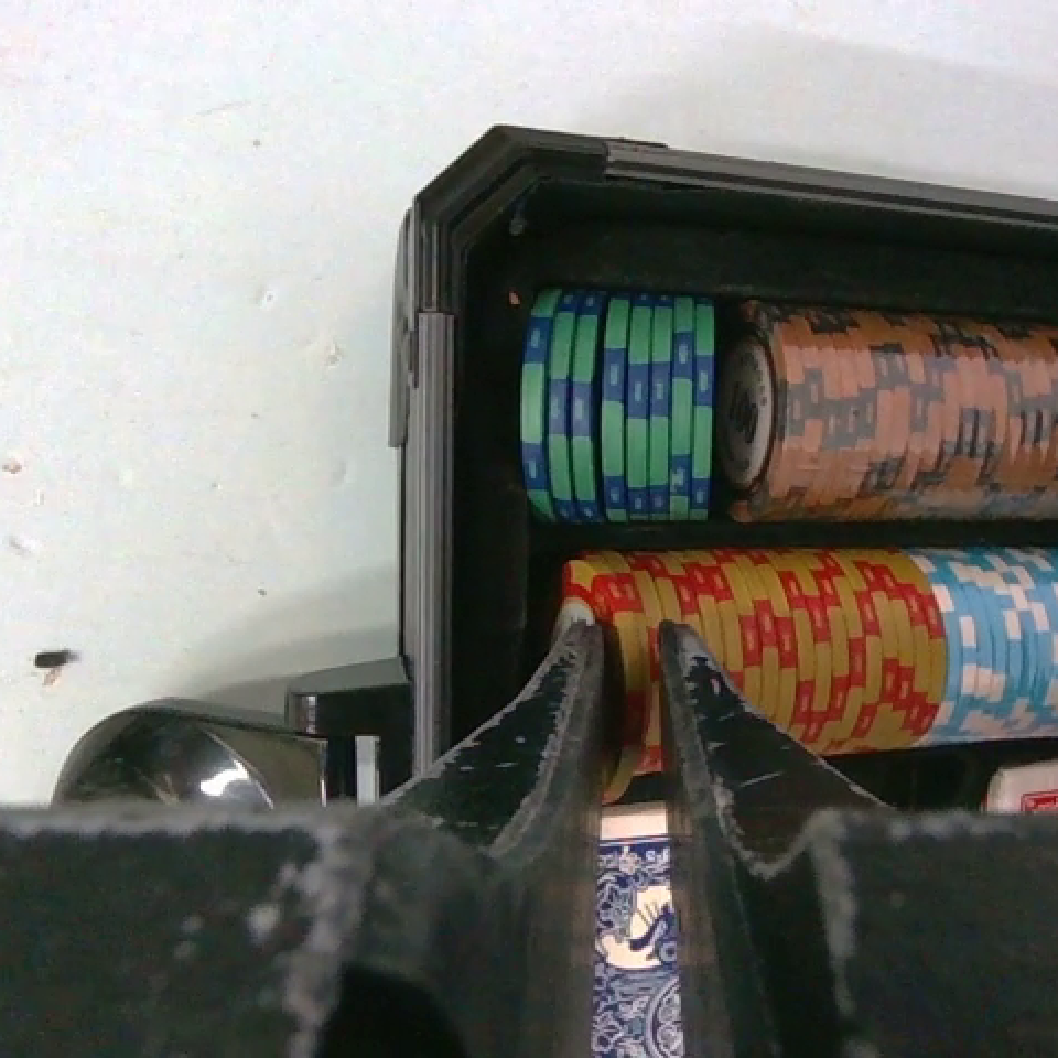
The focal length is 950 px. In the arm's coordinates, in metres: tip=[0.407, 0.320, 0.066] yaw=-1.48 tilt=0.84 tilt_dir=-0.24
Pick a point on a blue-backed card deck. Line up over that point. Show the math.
Blue-backed card deck: pixel (638, 931)
Spot straight below the gripper: (552, 591)
Error right in the picture ≈ 0.009 m
Error up in the picture ≈ -0.063 m
Picture right, in the arm's axes = (cos(yaw), sin(yaw)) = (cos(-1.48), sin(-1.48)) = (0.091, -0.996)
Picture up, in the arm's axes = (-sin(yaw), cos(yaw)) = (0.996, 0.091)
Move = error right × picture right + error up × picture up = 0.009 × (0.091, -0.996) + (-0.063) × (0.996, 0.091) = (-0.062, -0.015) m
Goal = tip + move = (0.407, 0.320) + (-0.062, -0.015) = (0.345, 0.305) m
Distance to move = √((-0.062)² + (-0.015)²) = 0.064 m
Already lined up (within 0.02 m)? 0.064 ≥ 0.02, so no
